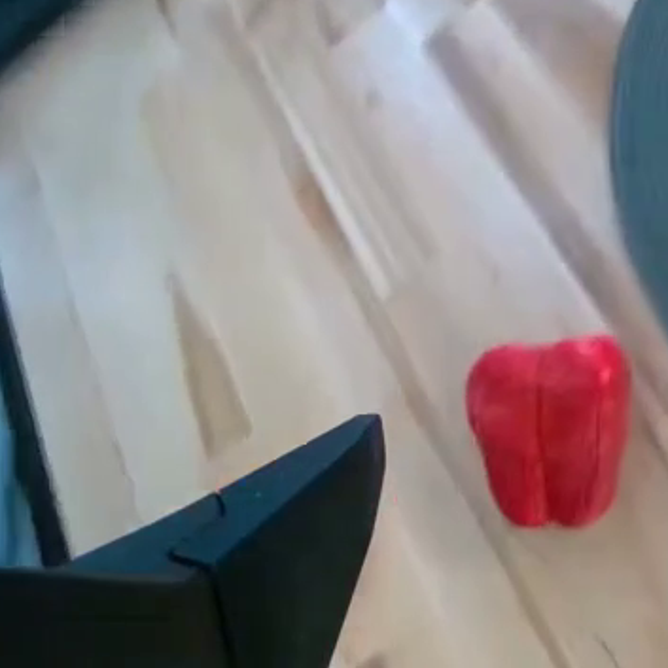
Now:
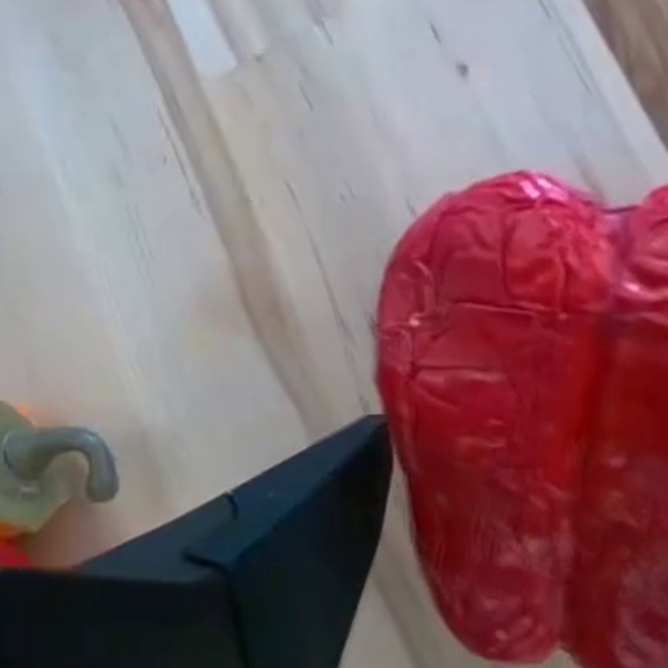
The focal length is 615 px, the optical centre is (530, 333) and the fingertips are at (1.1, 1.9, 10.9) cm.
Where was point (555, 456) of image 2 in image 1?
[530, 441]
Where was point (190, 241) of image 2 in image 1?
[379, 374]
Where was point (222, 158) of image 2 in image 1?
[391, 335]
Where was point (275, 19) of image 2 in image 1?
[410, 265]
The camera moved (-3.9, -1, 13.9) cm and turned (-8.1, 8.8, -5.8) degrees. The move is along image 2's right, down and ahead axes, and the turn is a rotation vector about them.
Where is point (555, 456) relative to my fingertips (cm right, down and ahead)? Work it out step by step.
In image 1: (530, 441)
Lens distortion: small
Corrected for the turn = (530, 441) rotated by (8.1, -8.8, 5.8) degrees = (429, 348)
Disparity in x = 429 - 555 = -126 px
Pixels from centre = 429 - 530 = -101 px
Depth = (focal length * move right - pixels from centre * move ahead) / disparity = (615 * (-3.9) - (-101) * 13.9) / (-126) = (-2398.5 - (-1403.9)) / (-126) = -994.6 / (-126) = 7.9 cm
Right of the camera = (x - centre x) * depth / focal length = (555 - 530) * 7.9 / 615 = 0.3 cm
Down from the camera = (y - centre y) * depth / focal length = (456 - 333) * 7.9 / 615 = 1.6 cm
From the fingertips = (right, down, depth) - fingertips = (0.3, 1.6, 7.9) - (1.1, 1.9, 10.9) = (-0.8, -0.3, -3.0) cm
Between the fingers? maybe
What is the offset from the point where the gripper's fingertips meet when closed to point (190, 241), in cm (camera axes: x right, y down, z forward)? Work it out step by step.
In image 1: (379, 374)
Lens distortion: small
Corrected for the turn = (379, 374) rotated by (8.1, -8.8, 5.8) degrees = (274, 265)
Disparity in x = 274 - 190 = 84 px
Pixels from centre = 274 - 530 = -256 px
Depth = (focal length * move right - pixels from centre * move ahead) / disparity = (615 * (-3.9) - (-256) * 13.9) / 84 = (-2398.5 - (-3558.4)) / 84 = 1159.9 / 84 = 13.8 cm
Right of the camera = (x - centre x) * depth / focal length = (190 - 530) * 13.8 / 615 = -7.6 cm
Down from the camera = (y - centre y) * depth / focal length = (241 - 333) * 13.8 / 615 = -2.1 cm
From the fingertips = (right, down, depth) - fingertips = (-7.6, -2.1, 13.8) - (1.1, 1.9, 10.9) = (-8.7, -4.0, 2.9) cm
Between the fingers? no
